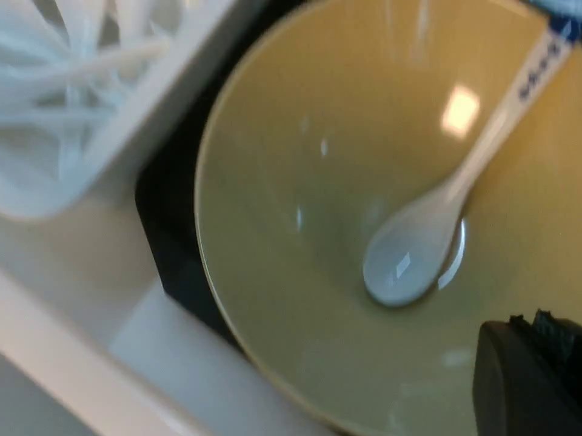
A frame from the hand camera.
The distance from the camera to the spot at pixel x=517, y=151 comes out to thirty centimetres.
The depth of the spot at pixel x=183, y=381 is thirty-three centimetres.
For the spot at pixel x=29, y=329 versus the spot at pixel x=474, y=18, closer to the camera is the spot at pixel x=29, y=329.
